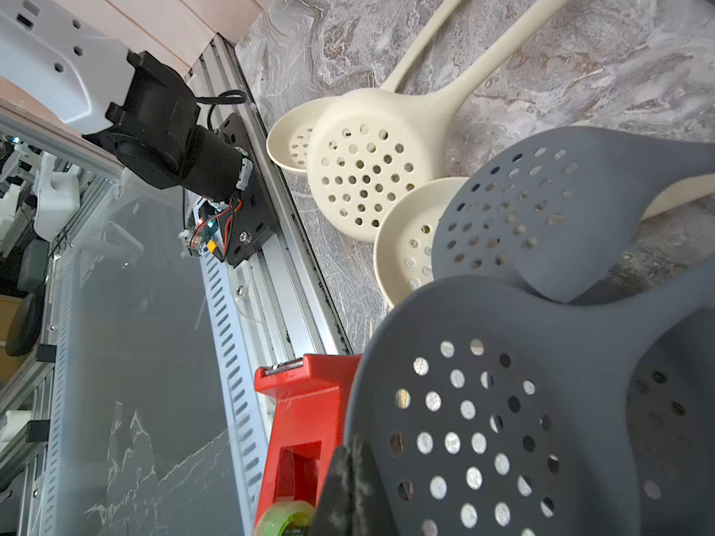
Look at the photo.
closer one (point (491, 255), point (144, 208)): Point (491, 255)
true distance point (315, 84) to point (491, 255): 0.323 m
point (677, 112) compared to point (304, 284), nearer: Point (677, 112)
point (315, 84) distance from lens: 0.393 m
